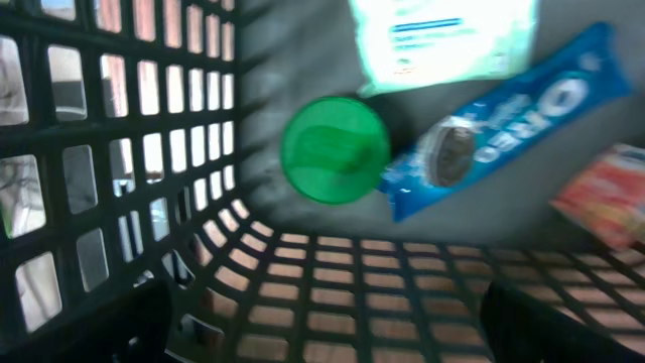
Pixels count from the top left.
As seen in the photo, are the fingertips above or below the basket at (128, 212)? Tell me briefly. In the photo, the fingertips are below the basket at (128, 212).
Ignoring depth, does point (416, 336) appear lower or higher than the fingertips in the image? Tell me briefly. Point (416, 336) is lower in the image.
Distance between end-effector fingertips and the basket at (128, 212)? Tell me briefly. Straight-line range from the fingertips to the basket: 11.5 cm.
